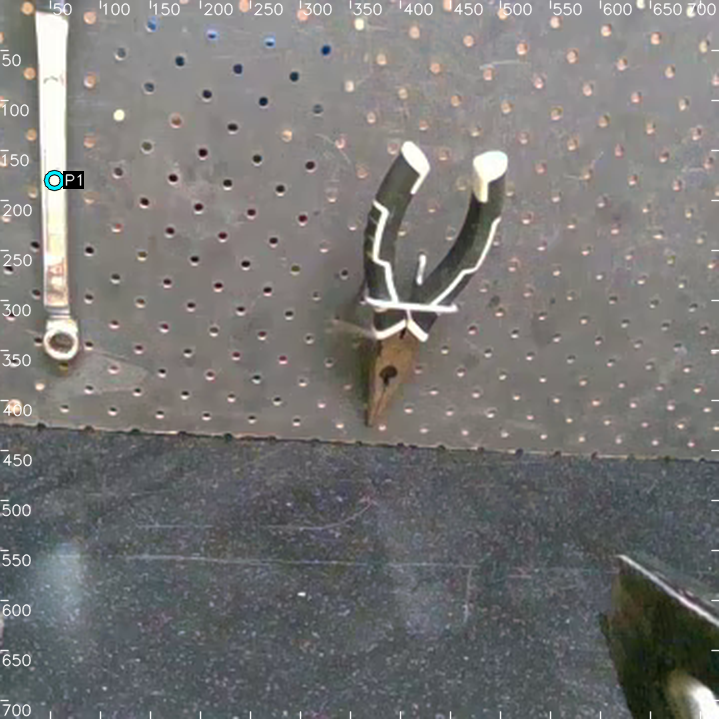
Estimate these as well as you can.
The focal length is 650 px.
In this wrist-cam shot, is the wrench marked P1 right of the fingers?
no

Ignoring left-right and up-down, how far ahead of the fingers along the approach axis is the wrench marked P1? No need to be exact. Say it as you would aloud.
twenty-three centimetres

